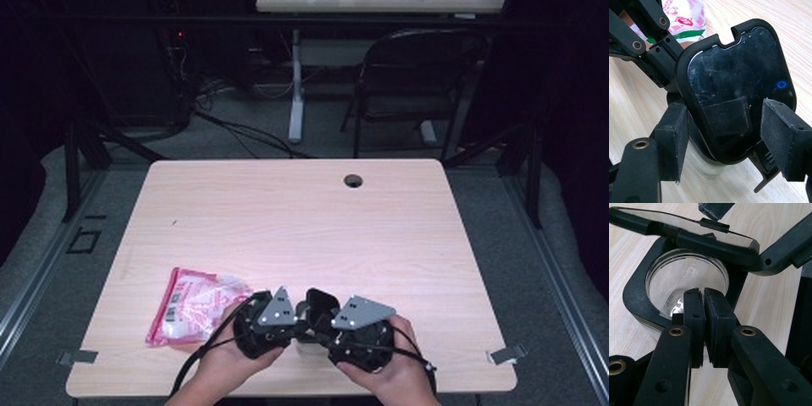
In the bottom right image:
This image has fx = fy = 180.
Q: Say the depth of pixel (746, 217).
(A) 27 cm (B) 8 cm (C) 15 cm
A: (A) 27 cm
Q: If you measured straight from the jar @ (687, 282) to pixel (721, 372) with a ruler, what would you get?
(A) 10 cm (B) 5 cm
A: (A) 10 cm
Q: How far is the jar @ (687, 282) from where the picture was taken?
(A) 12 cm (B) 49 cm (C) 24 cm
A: (A) 12 cm
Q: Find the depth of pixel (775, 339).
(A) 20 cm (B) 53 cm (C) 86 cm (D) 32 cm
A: (A) 20 cm
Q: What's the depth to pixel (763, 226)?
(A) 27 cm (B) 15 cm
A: (A) 27 cm
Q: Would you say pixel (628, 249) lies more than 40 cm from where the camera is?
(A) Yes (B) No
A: (B) No
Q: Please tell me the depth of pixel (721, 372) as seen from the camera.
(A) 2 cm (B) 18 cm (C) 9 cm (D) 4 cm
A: (B) 18 cm
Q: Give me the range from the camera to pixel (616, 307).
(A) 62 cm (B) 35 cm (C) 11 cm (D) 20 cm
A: (D) 20 cm
